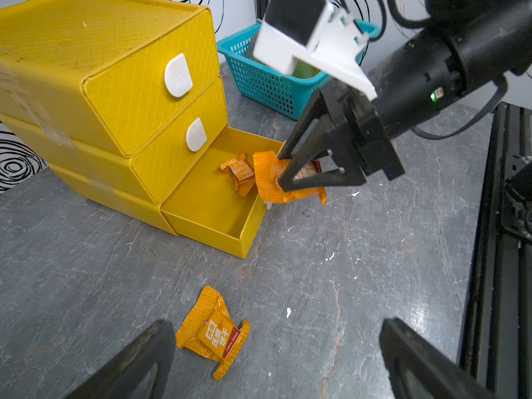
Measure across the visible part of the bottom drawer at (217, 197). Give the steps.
True span ~ 19.4 cm
Opposite edges: (200, 241), (243, 131)
Span in pixels = sqrt((243 - 200)**2 + (241 - 131)**2) = 118 px
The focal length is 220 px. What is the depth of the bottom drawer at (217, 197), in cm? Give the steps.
Depth = focal length * true span / span in pixels = 220 * 19.4 / 118 = 36.2 cm
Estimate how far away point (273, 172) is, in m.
0.237
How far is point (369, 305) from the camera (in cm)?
29.3
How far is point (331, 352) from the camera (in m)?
0.262
